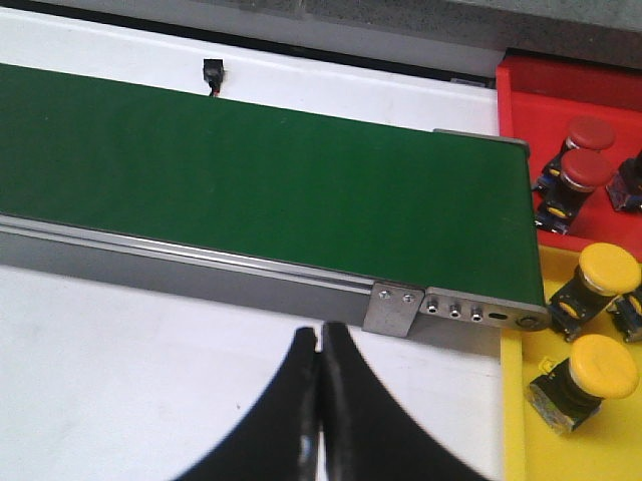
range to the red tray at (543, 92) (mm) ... 544
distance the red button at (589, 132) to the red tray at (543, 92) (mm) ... 161
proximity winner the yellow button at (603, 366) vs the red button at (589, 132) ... yellow button
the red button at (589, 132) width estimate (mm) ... 35
